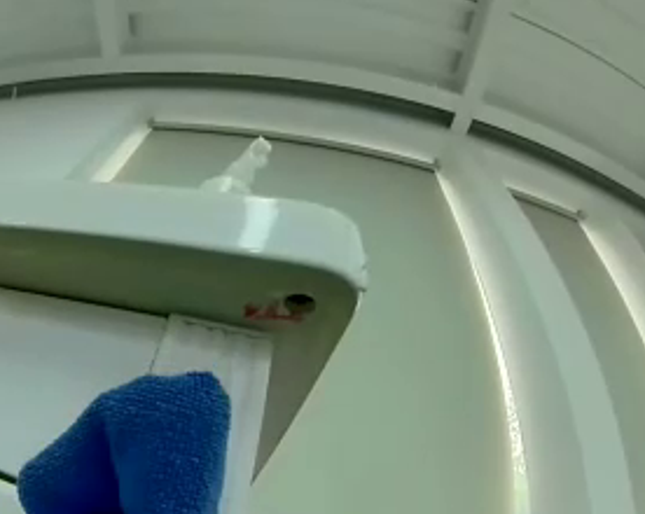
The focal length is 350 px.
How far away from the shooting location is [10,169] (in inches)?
41.81

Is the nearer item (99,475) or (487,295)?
(99,475)

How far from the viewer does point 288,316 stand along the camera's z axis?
0.152 meters

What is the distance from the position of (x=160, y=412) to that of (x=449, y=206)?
1.887m

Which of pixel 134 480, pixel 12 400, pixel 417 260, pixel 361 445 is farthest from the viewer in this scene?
pixel 417 260

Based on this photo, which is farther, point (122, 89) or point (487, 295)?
point (122, 89)

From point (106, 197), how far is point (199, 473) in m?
0.133

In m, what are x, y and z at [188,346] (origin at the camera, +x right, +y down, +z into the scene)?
(-0.056, 0.038, 0.140)

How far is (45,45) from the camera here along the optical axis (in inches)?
67.14

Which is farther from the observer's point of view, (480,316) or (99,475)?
(480,316)

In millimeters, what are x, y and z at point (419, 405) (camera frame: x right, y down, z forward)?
(281, 382, 950)

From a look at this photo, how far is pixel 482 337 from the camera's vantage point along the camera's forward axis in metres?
1.229

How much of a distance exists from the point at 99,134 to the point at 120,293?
1625 millimetres

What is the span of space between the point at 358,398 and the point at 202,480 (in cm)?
89.5

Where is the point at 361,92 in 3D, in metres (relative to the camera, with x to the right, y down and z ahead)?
(0.253, -0.921, 2.084)

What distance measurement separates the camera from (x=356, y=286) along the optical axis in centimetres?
14.6

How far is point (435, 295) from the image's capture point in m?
1.300

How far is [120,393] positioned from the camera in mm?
77

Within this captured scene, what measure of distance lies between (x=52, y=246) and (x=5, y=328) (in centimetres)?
5.0

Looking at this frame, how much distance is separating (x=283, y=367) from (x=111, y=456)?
0.108 metres

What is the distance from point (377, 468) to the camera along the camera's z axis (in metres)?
0.778

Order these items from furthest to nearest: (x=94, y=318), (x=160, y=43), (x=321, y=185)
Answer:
(x=160, y=43) → (x=321, y=185) → (x=94, y=318)

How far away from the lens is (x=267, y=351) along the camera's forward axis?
151 mm
